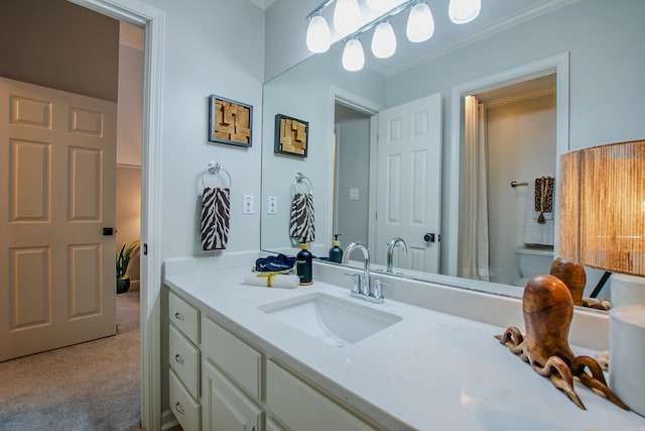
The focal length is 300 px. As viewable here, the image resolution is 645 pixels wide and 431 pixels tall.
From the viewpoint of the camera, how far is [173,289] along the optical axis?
141 centimetres

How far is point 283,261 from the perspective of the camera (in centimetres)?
154

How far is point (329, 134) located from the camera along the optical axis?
161 centimetres

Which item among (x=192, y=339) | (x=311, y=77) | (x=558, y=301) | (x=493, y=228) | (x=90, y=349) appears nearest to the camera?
(x=558, y=301)

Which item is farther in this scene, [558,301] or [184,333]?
[184,333]

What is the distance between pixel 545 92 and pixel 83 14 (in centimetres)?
329

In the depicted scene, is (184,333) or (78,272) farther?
(78,272)

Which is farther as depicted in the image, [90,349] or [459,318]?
[90,349]

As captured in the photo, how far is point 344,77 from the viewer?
152cm

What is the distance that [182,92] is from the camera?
1.55 meters

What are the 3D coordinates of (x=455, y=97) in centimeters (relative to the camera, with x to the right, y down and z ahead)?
(49, -43, 109)

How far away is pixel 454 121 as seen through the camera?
1106 millimetres

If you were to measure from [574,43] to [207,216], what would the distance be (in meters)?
1.59

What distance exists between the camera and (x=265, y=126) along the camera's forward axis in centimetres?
188

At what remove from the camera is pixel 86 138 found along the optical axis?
7.86 ft

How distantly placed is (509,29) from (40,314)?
3329 mm

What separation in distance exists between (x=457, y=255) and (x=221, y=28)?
1.72 metres

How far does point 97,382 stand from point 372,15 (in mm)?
2657

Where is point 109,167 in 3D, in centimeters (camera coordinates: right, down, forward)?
(-180, -41, 251)

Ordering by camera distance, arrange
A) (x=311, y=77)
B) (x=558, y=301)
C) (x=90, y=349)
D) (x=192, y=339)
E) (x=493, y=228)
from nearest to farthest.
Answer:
(x=558, y=301), (x=493, y=228), (x=192, y=339), (x=311, y=77), (x=90, y=349)

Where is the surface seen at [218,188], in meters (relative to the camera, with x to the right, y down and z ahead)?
(-0.58, -0.15, 1.64)

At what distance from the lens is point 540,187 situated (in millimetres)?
873

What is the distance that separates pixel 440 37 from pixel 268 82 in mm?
1082
